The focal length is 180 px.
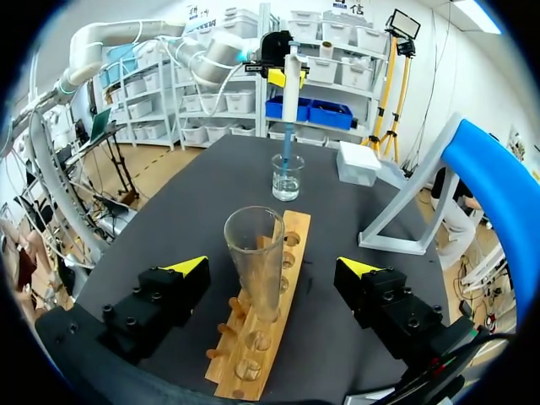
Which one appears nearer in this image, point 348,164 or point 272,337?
point 272,337

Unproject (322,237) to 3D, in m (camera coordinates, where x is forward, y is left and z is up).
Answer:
(0.309, -0.089, -0.073)

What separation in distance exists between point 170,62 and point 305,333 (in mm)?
3027

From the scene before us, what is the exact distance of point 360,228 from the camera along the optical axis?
0.32m

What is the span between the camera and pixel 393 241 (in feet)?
0.91

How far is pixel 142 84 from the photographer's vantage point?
72.37 inches

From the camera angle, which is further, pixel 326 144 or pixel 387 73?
pixel 326 144

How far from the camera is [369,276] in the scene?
0.07 m

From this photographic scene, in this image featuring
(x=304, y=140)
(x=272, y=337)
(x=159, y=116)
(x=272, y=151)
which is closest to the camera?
(x=272, y=337)

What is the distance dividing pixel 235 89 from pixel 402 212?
231.3cm

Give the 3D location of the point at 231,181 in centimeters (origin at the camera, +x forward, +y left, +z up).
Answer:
(42.8, 10.3, 3.8)

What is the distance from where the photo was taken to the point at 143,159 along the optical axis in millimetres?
2100

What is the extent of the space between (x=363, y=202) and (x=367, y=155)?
146 mm

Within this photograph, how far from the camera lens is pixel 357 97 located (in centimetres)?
171.7

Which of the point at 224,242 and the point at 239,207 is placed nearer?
the point at 224,242

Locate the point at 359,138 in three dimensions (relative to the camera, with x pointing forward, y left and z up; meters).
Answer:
(1.934, -1.052, 0.718)

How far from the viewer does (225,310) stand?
0.667 ft

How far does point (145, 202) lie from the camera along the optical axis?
1.41m

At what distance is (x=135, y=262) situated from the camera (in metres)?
0.23

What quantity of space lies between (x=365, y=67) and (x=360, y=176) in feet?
4.31

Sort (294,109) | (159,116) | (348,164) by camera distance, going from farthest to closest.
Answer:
(159,116) > (348,164) > (294,109)

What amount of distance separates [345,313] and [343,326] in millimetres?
22

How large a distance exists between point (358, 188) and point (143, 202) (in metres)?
1.79
